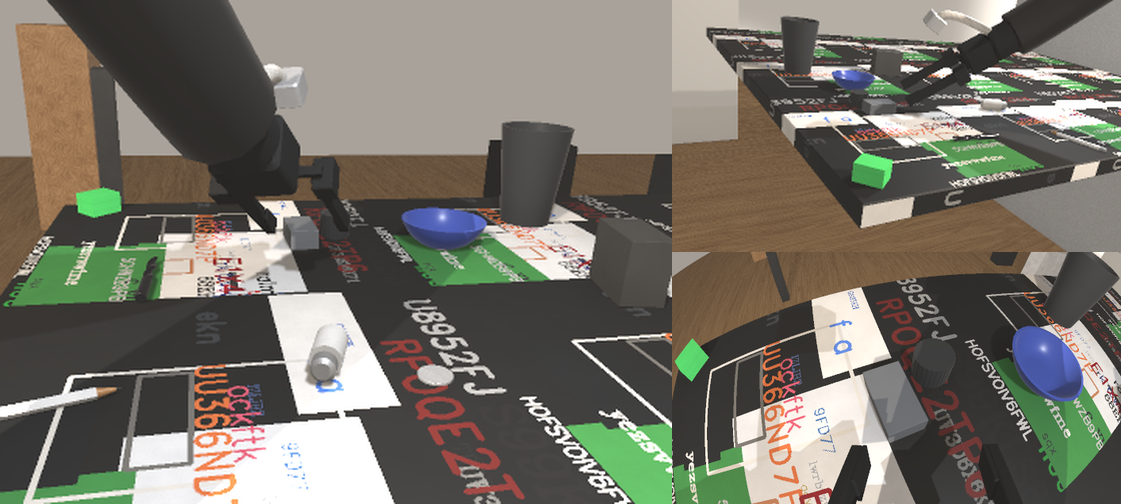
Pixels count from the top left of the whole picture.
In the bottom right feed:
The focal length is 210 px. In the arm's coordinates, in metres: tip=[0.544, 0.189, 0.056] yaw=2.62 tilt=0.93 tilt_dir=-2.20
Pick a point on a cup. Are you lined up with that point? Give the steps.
Cup: at (1078, 286)
Spot straight below the gripper: (917, 464)
Gap right in the picture ≈ 0.192 m
Gap up in the picture ≈ 0.183 m
Picture right, in the arm's axes = (cos(yaw), sin(yaw)) = (cos(2.62), sin(2.62)) = (-0.867, 0.498)
Picture up, in the arm's axes = (-sin(yaw), cos(yaw)) = (-0.498, -0.867)
Move = gap right * picture right + gap up * picture up = 0.192 * (-0.867, 0.498) + 0.183 * (-0.498, -0.867) = (-0.258, -0.063) m
Target = tip + move = (0.544, 0.189) + (-0.258, -0.063) = (0.286, 0.126) m
Length of the move = sqrt((-0.258)^2 + (-0.063)^2) = 0.266 m
Lined up (within 0.02 m)? 0.266 >= 0.02, so no
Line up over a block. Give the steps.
Block: at (894, 401)
Spot straight below the gripper: (917, 464)
Gap right in the picture ≈ -0.018 m
Gap up in the picture ≈ 0.040 m
Picture right, in the arm's axes = (cos(yaw), sin(yaw)) = (cos(2.62), sin(2.62)) = (-0.867, 0.498)
Picture up, in the arm's axes = (-sin(yaw), cos(yaw)) = (-0.498, -0.867)
Move = gap right * picture right + gap up * picture up = -0.018 * (-0.867, 0.498) + 0.040 * (-0.498, -0.867) = (-0.004, -0.044) m
Target = tip + move = (0.544, 0.189) + (-0.004, -0.044) = (0.540, 0.145) m
Length of the move = sqrt((-0.004)^2 + (-0.044)^2) = 0.044 m
Lined up to begin with (within 0.02 m)? 0.044 >= 0.02, so no
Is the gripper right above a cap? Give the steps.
Cap: at (932, 362)
Spot straight below the gripper: (917, 464)
Gap right in the picture ≈ 0.008 m
Gap up in the picture ≈ 0.071 m
Picture right, in the arm's axes = (cos(yaw), sin(yaw)) = (cos(2.62), sin(2.62)) = (-0.867, 0.498)
Picture up, in the arm's axes = (-sin(yaw), cos(yaw)) = (-0.498, -0.867)
Move = gap right * picture right + gap up * picture up = 0.008 * (-0.867, 0.498) + 0.071 * (-0.498, -0.867) = (-0.042, -0.058) m
Target = tip + move = (0.544, 0.189) + (-0.042, -0.058) = (0.502, 0.131) m
Length of the move = sqrt((-0.042)^2 + (-0.058)^2) = 0.072 m
Lined up (within 0.02 m)? 0.072 >= 0.02, so no
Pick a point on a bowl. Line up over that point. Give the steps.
Bowl: at (1046, 364)
Spot straight below the gripper: (917, 464)
Gap right in the picture ≈ 0.142 m
Gap up in the picture ≈ 0.099 m
Picture right, in the arm's axes = (cos(yaw), sin(yaw)) = (cos(2.62), sin(2.62)) = (-0.867, 0.498)
Picture up, in the arm's axes = (-sin(yaw), cos(yaw)) = (-0.498, -0.867)
Move = gap right * picture right + gap up * picture up = 0.142 * (-0.867, 0.498) + 0.099 * (-0.498, -0.867) = (-0.172, -0.015) m
Target = tip + move = (0.544, 0.189) + (-0.172, -0.015) = (0.372, 0.174) m
Length of the move = sqrt((-0.172)^2 + (-0.015)^2) = 0.173 m
Lined up to begin with (within 0.02 m)? 0.173 >= 0.02, so no
